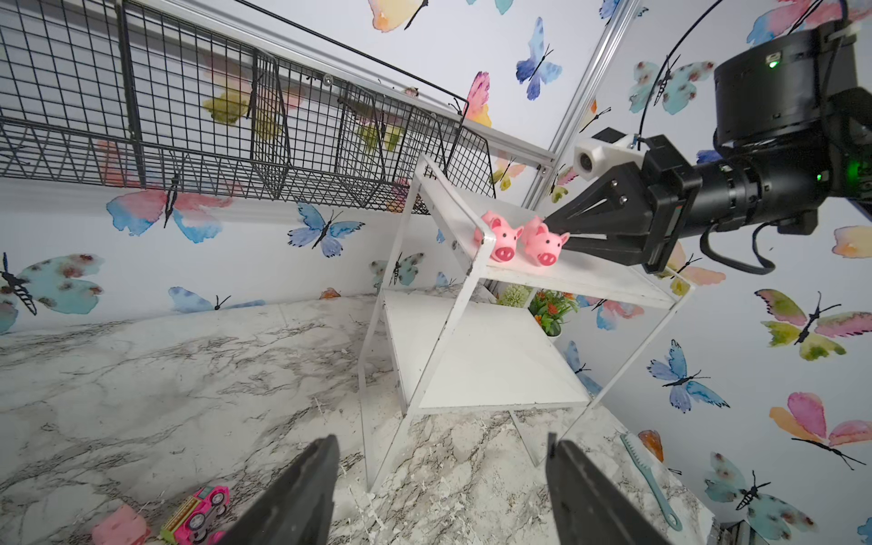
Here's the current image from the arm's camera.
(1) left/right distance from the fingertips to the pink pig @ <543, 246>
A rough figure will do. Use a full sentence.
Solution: Measured left/right from the fingertips, the pink pig @ <543, 246> sits 85 millimeters to the right.
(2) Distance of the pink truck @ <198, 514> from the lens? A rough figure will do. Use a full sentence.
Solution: The pink truck @ <198, 514> is at a depth of 299 millimeters.
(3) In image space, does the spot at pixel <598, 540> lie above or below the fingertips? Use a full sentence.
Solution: The spot at pixel <598, 540> appears below the fingertips in the photo.
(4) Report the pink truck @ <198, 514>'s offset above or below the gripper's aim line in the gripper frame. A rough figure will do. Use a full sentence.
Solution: The end-effector-frame vertical offset from the gripper line to the pink truck @ <198, 514> comes out to 241 millimeters down.
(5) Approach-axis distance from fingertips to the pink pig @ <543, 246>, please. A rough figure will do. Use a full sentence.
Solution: Along the tool axis, the pink pig @ <543, 246> sits beyond the tool tip by 172 millimeters.
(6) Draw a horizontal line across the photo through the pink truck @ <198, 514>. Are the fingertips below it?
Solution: No.
